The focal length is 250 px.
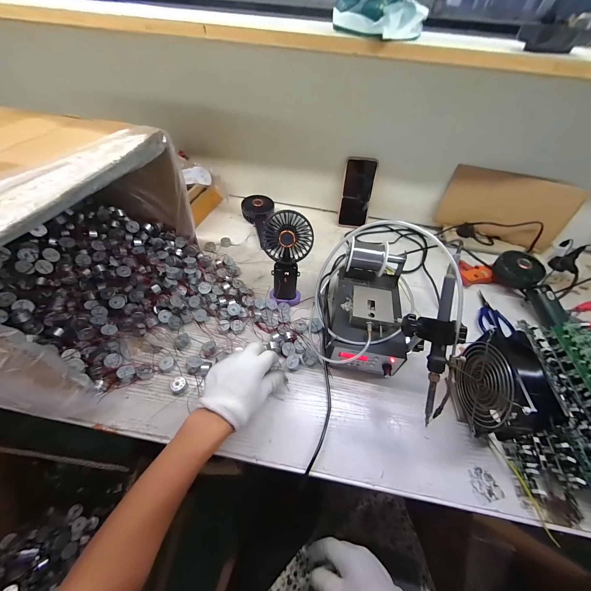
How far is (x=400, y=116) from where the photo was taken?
2.070 feet

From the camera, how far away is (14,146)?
1.106 feet

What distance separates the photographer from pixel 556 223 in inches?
21.92

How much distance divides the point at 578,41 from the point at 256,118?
2.108 feet

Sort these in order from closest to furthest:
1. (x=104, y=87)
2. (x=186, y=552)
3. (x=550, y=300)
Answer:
(x=550, y=300) < (x=104, y=87) < (x=186, y=552)

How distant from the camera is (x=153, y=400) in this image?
374 millimetres

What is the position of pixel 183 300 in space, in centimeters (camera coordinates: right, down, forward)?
(-21.4, 1.0, 48.0)

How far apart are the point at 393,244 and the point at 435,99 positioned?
346 millimetres

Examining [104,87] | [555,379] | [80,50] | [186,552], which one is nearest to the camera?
[555,379]

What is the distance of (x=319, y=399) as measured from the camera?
1.304 feet

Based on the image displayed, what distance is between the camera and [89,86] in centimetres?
59.7

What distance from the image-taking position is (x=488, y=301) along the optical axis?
0.54 meters

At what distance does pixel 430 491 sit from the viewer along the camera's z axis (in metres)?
0.33

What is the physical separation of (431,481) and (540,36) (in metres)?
0.62

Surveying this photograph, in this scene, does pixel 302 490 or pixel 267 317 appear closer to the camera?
pixel 267 317

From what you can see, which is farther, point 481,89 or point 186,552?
point 186,552

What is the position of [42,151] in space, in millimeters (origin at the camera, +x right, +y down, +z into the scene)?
(-349, -200, 347)

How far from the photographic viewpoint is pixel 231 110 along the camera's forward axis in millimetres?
731

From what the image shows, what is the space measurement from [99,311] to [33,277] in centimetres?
11.7

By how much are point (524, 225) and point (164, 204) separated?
2.635 feet

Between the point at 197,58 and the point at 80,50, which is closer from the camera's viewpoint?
the point at 80,50

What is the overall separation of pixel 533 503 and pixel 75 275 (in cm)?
76.7

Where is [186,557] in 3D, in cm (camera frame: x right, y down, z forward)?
(-29.3, 70.8, 67.9)
